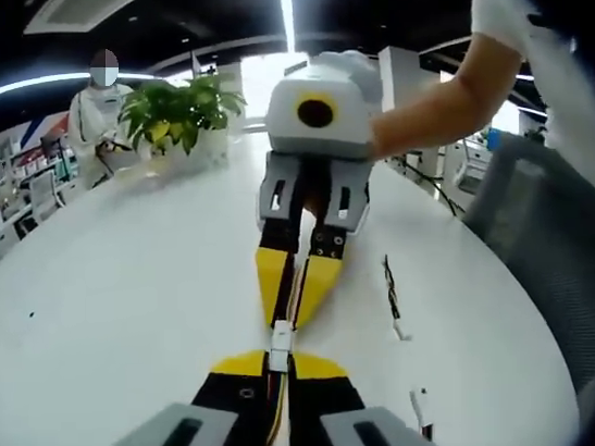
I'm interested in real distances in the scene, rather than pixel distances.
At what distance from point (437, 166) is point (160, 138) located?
3993mm

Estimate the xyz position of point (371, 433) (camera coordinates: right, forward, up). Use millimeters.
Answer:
(23, 41, -58)

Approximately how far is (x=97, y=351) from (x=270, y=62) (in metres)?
5.608

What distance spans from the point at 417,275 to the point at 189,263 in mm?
227

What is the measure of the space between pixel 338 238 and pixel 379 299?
6.7cm

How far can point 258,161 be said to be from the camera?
64.1 cm

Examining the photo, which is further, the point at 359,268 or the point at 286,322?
the point at 359,268

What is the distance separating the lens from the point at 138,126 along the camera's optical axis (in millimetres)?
483

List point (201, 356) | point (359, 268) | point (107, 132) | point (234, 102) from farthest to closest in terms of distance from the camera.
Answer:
1. point (107, 132)
2. point (234, 102)
3. point (359, 268)
4. point (201, 356)

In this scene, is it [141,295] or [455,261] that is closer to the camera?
[141,295]

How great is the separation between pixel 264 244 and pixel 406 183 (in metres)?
0.403

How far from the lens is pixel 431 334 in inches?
5.17

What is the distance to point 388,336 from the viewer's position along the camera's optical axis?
0.136 metres

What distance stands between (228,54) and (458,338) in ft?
19.408

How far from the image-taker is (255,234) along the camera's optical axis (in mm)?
268

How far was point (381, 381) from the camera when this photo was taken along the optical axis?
10.6cm

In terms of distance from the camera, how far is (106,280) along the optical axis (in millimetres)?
189

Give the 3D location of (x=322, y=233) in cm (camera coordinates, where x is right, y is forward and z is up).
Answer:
(1.6, 14.9, -0.7)

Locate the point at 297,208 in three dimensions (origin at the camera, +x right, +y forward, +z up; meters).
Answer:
(0.000, 0.170, 0.011)

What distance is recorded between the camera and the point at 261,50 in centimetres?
411.0

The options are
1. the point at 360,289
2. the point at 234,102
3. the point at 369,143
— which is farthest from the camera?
the point at 234,102

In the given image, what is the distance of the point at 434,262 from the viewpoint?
0.206m
